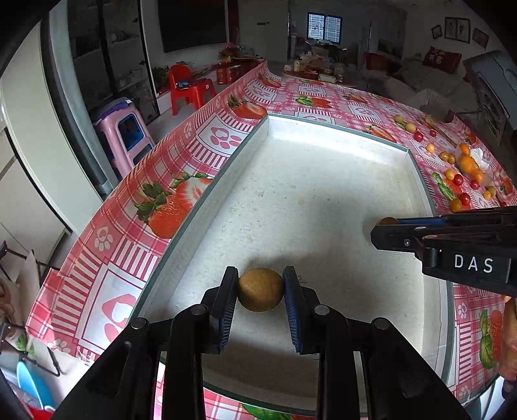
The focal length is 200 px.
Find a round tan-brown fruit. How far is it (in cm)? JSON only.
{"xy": [260, 294], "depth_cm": 10.1}
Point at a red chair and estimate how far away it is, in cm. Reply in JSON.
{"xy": [191, 90], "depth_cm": 150.4}
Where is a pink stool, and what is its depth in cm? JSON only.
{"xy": [124, 132], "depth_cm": 97.9}
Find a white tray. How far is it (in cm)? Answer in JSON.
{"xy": [326, 128], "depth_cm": 23.8}
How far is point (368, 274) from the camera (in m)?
0.140
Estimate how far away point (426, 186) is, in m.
0.162
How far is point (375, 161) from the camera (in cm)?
23.8
